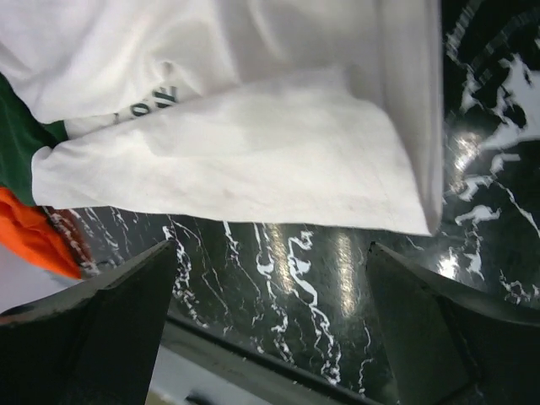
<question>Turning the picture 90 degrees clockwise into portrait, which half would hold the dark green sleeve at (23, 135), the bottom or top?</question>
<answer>top</answer>
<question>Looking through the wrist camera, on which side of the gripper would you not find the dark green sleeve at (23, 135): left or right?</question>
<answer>right</answer>
